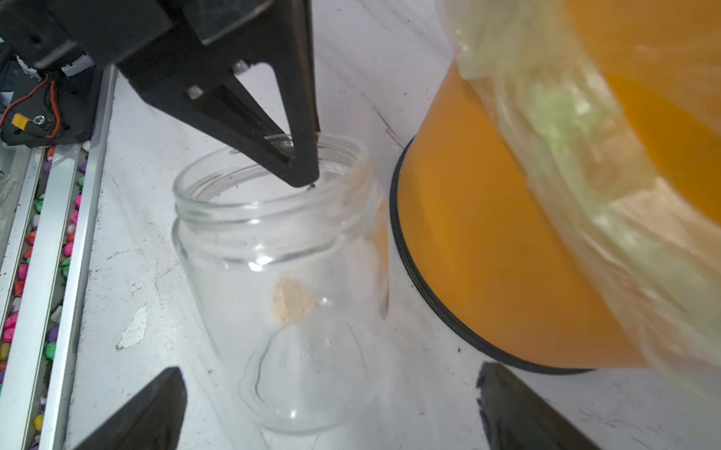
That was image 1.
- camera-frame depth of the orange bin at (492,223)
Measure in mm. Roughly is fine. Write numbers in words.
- One hundred seventy-three millimetres
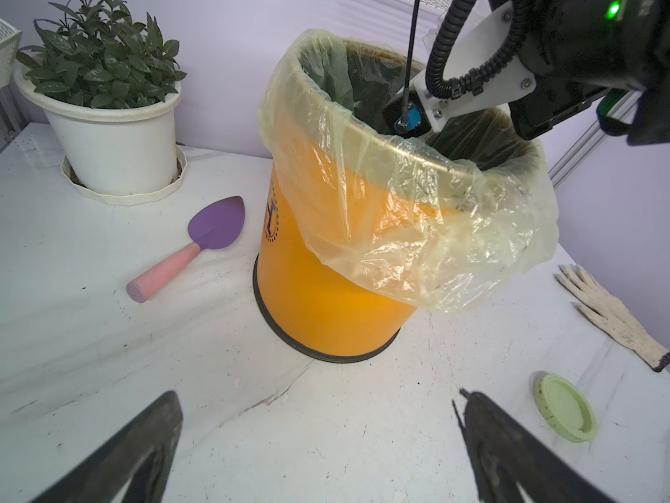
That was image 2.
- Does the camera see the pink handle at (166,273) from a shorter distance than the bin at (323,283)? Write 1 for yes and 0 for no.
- 0
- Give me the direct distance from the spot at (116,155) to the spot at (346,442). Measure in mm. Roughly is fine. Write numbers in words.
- Four hundred twenty-one millimetres
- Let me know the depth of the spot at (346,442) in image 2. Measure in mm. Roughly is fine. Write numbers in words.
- Three hundred three millimetres
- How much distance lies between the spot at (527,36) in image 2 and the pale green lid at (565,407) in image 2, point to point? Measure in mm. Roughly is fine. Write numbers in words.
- Four hundred fifty-seven millimetres
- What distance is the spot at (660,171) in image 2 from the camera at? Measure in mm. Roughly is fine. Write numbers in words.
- Five hundred ninety-two millimetres
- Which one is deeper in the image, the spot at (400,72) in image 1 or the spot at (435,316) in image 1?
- The spot at (400,72) in image 1
